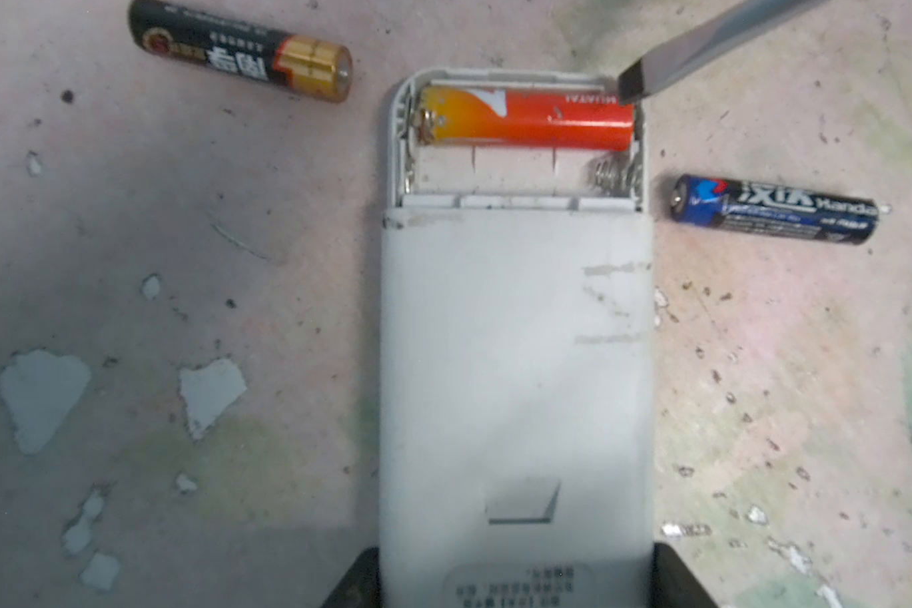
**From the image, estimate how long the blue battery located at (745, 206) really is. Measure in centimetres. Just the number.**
4.5

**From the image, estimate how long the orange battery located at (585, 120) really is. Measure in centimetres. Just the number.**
4.4

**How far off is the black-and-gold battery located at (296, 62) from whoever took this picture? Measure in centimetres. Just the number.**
9.2

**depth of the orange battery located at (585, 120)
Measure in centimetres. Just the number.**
9.2

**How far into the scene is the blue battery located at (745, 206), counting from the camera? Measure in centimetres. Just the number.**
9.5

